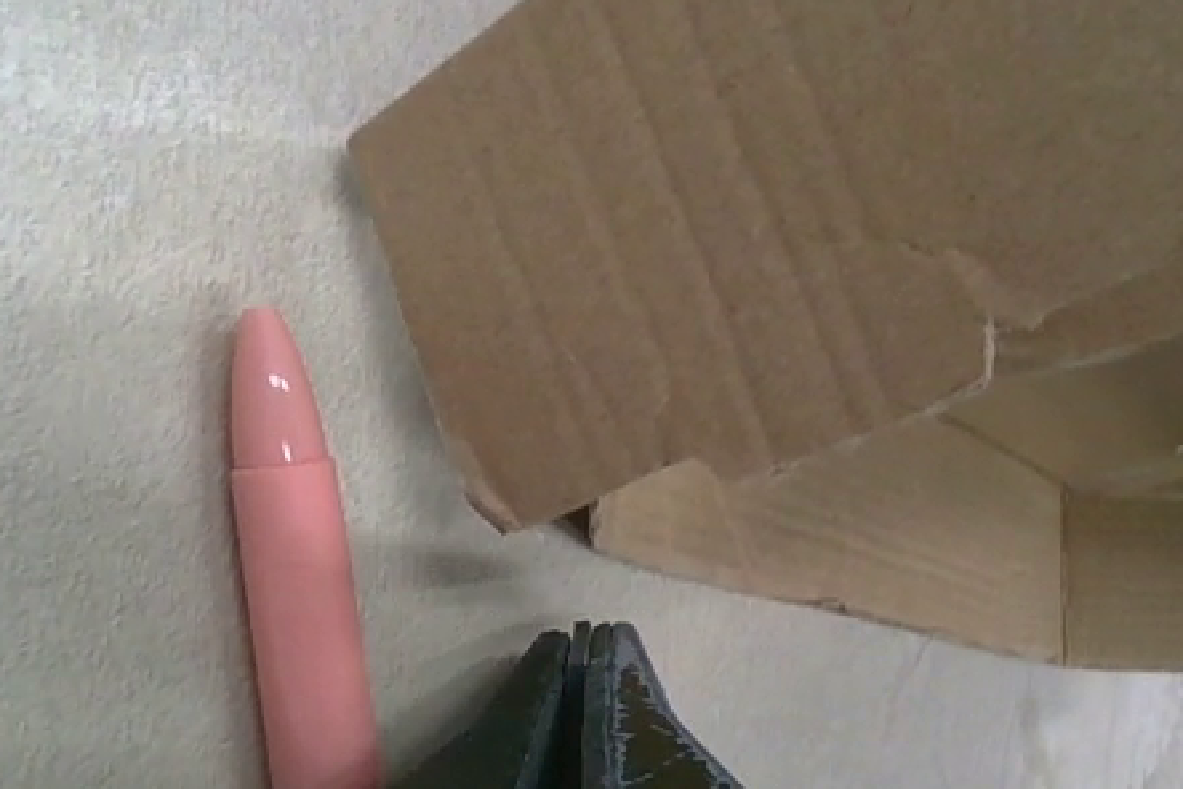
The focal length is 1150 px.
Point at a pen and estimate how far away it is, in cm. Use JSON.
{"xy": [313, 683], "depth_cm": 12.0}
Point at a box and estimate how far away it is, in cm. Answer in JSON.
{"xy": [901, 270], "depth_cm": 9.6}
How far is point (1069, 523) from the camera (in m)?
0.300
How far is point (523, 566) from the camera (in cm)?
15.5
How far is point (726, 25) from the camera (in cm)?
10.0
